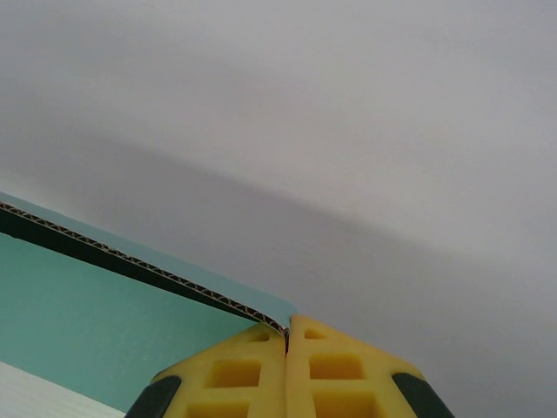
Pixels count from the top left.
what depth is the spot at pixel (490, 346) at
In cm, please.
approximately 20.4 centimeters
Which is nearest the camera out of the spot at pixel (451, 86) and the spot at pixel (399, 303)?
the spot at pixel (399, 303)
In this picture, how far from the camera is the spot at pixel (478, 25)? In cm, please.
approximately 31.8 centimeters
How far from the spot at pixel (399, 303) is the spot at pixel (139, 202)? In cm, please.
approximately 19.1 centimeters
What is the distance between the camera and the spot at pixel (466, 384)? In cm, please.
approximately 19.5 centimeters
Depth reading at the spot at pixel (139, 202)? In cm, please.
approximately 24.6 centimeters
At what distance from the camera does the spot at pixel (486, 321) appear? In cm, please.
approximately 21.0 centimeters
